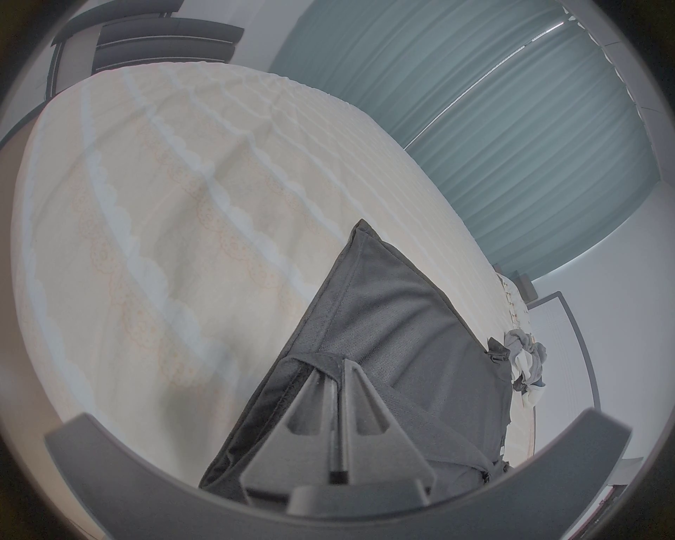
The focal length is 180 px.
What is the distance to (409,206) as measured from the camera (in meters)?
0.392

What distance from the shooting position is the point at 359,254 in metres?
0.186

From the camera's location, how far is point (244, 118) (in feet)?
0.625

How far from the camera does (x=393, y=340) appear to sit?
0.516 ft

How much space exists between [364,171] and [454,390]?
38.7 cm

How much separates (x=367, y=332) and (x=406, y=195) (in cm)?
39.1

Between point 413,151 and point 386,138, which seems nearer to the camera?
point 386,138

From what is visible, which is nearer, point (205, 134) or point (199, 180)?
point (199, 180)

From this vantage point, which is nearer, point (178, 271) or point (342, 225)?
point (178, 271)

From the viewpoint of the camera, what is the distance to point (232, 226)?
0.402 feet

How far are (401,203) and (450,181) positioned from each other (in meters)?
1.246

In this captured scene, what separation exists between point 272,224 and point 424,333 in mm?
197

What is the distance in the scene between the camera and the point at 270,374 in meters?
0.094

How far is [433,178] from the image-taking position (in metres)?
1.248

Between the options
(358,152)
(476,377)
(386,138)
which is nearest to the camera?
(476,377)

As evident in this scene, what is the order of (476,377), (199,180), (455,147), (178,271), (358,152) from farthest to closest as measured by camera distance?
(455,147), (358,152), (476,377), (199,180), (178,271)

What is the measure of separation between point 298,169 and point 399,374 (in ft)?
0.805

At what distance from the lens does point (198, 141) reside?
5.11 inches

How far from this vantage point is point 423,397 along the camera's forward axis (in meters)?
0.146

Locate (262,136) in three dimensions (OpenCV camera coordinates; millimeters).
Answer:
(-95, -170, 190)

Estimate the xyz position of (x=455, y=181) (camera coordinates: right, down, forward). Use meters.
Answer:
(0.923, -0.689, 1.179)

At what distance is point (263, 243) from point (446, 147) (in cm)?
155.9

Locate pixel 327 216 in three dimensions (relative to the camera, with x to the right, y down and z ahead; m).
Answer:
(-0.010, -0.059, 0.194)
